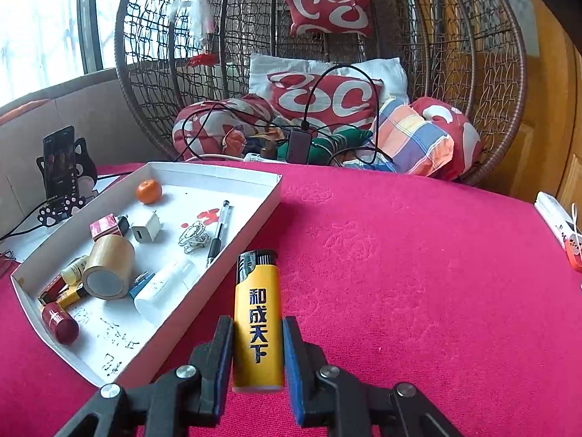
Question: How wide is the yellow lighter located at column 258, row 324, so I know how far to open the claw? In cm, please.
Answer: 2.1 centimeters

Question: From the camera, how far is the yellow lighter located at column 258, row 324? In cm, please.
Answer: 11.0 centimeters

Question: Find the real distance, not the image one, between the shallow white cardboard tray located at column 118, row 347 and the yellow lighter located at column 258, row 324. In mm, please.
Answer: 154 millimeters

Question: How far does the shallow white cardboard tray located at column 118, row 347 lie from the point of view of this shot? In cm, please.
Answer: 18.9 centimeters

